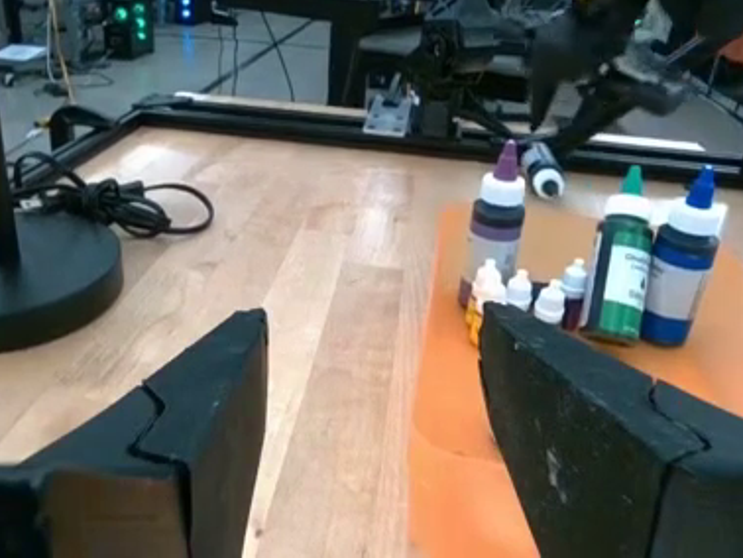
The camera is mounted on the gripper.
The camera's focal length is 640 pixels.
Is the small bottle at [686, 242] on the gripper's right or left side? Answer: right
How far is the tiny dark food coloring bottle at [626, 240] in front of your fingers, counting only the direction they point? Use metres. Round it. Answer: approx. 0.27 metres
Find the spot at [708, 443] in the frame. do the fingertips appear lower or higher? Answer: higher
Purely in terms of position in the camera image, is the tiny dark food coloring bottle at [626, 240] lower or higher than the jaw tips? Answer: higher
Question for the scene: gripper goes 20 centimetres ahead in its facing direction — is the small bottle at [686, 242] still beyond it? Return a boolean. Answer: true
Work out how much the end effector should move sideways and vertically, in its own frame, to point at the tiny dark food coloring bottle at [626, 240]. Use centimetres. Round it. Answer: 19 centimetres to the right, 10 centimetres down
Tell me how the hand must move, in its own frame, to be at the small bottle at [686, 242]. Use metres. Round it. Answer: 0.22 metres to the right, 0.09 metres down, 0.26 metres forward
